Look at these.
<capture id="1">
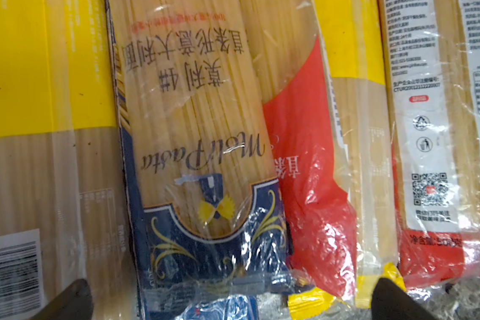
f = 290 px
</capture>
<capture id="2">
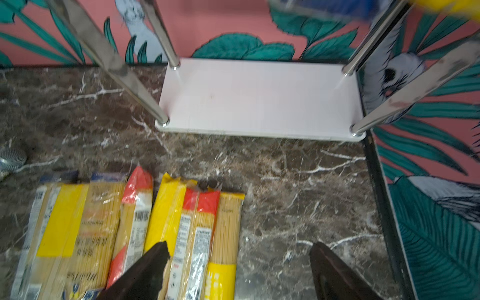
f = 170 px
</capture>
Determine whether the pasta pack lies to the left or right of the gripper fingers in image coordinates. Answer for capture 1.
right
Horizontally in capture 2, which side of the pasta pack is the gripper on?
right
